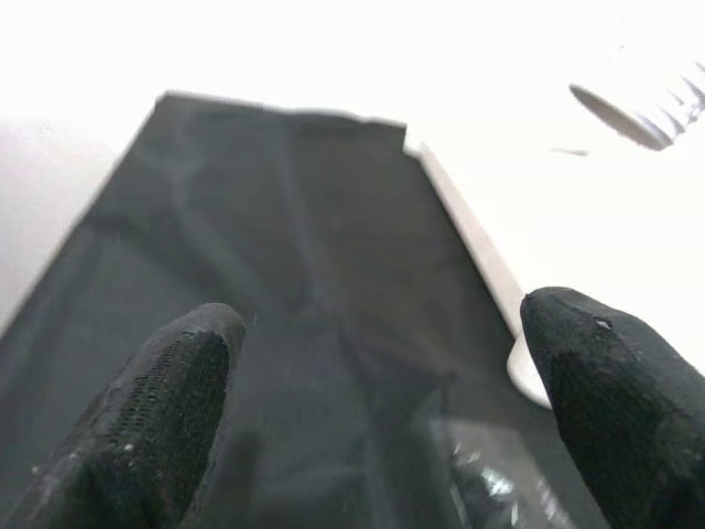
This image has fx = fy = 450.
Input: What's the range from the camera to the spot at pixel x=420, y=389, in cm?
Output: It's about 27.0 cm away.
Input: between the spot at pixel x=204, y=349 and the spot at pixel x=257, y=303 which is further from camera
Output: Looks like the spot at pixel x=257, y=303.
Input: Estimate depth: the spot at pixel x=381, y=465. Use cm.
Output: Looks like 22.5 cm.
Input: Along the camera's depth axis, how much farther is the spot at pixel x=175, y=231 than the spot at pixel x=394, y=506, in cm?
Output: I'd say 14.4 cm.
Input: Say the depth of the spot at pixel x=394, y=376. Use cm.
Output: It's about 27.4 cm away.
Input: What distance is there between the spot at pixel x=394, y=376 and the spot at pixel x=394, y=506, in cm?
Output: Best guess: 7.9 cm.
